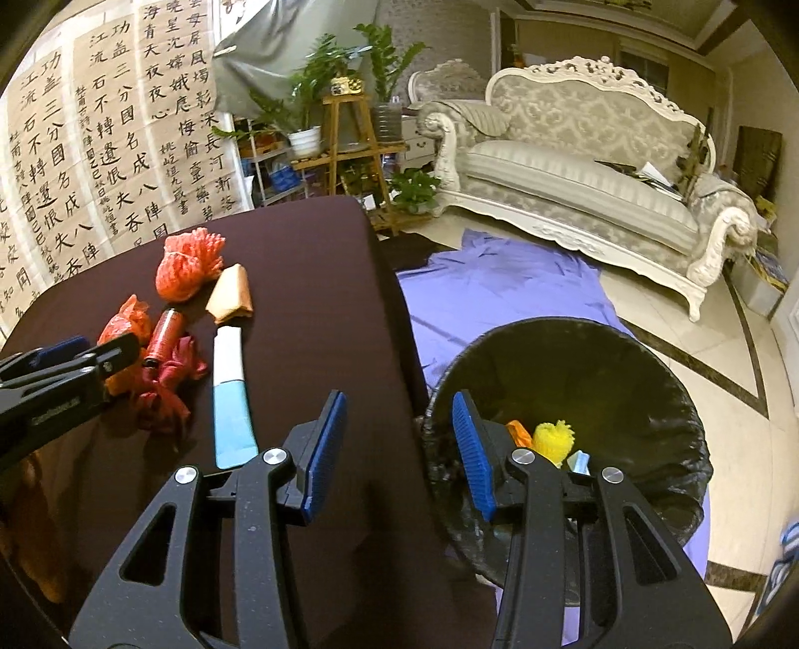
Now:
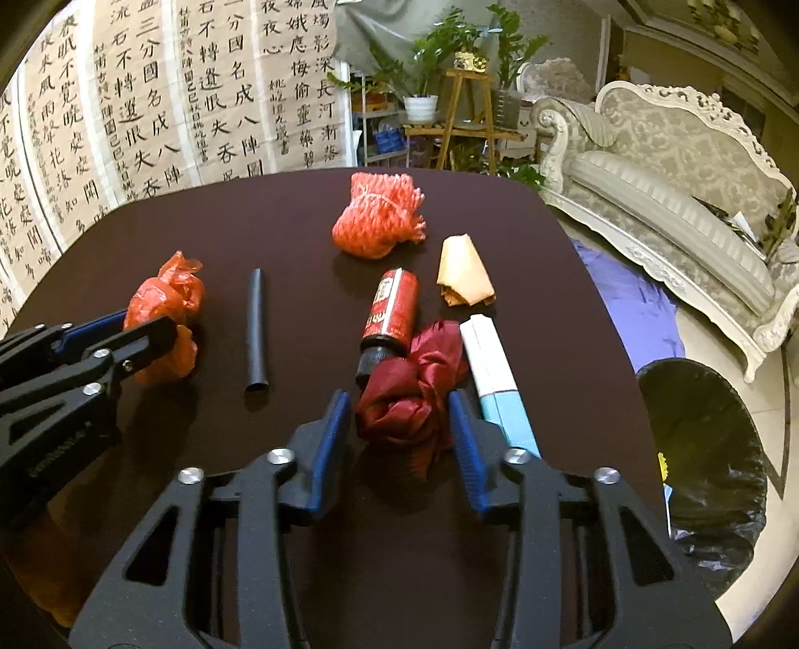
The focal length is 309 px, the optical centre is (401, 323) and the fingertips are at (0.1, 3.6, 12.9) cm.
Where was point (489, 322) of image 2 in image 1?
[235, 330]
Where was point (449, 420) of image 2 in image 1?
[189, 406]
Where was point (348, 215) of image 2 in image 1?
[159, 273]
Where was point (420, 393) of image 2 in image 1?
[155, 386]
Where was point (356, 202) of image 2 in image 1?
[163, 261]
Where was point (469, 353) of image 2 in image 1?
[214, 357]
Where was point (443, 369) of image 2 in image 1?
[174, 370]
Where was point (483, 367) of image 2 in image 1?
[218, 365]
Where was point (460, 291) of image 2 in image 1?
[213, 312]
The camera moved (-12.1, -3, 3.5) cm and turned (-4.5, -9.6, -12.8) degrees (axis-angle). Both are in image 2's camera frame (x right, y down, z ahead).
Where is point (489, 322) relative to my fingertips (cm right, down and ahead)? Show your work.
Match in image 1: (235, 330)
Lens distortion: too large to triangulate
Depth ≈ 16.0 cm
Right of the camera ≈ 4.7 cm
Down from the camera ≈ -0.1 cm
Offset = (right, down, depth) - fingertips = (4.7, -0.1, 16.0) - (0.1, 3.6, 12.9) = (4.6, -3.7, 3.1) cm
Is that point where the fingertips would close? no
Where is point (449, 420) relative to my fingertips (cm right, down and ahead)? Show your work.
Match in image 1: (189, 406)
Lens distortion: too large to triangulate
Depth ≈ 12.0 cm
Right of the camera ≈ 2.0 cm
Down from the camera ≈ 3.9 cm
Offset = (right, down, depth) - fingertips = (2.0, 3.9, 12.0) - (0.1, 3.6, 12.9) = (1.9, 0.3, -0.9) cm
Is that point where the fingertips would close? yes
